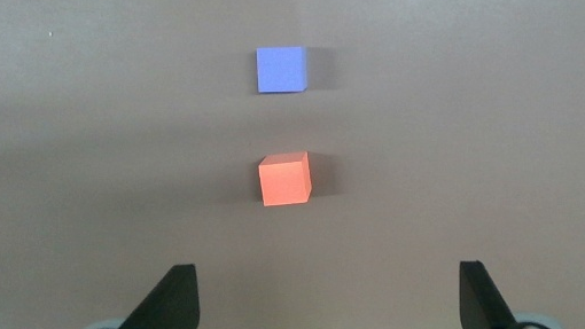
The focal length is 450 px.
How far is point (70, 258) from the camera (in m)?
0.709
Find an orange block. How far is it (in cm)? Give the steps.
Pixel: (282, 172)
Opposite edges: (282, 153), (288, 203)
Apparent size = √((288 − 282)² + (203 − 153)²) = 50 px
Physical size ≈ 7.4 cm
Distance from the camera = focal length × physical size / apparent size = 450 × 7.4 / 50 = 66.6 cm
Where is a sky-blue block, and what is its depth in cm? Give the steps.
Pixel: (280, 65)
Opposite edges: (257, 69), (306, 69)
Apparent size = 306 − 257 = 49 px
Physical size ≈ 6.7 cm
Distance from the camera = focal length × physical size / apparent size = 450 × 6.7 / 49 = 61.5 cm
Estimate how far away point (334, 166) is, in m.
0.684
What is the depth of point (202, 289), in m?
0.718
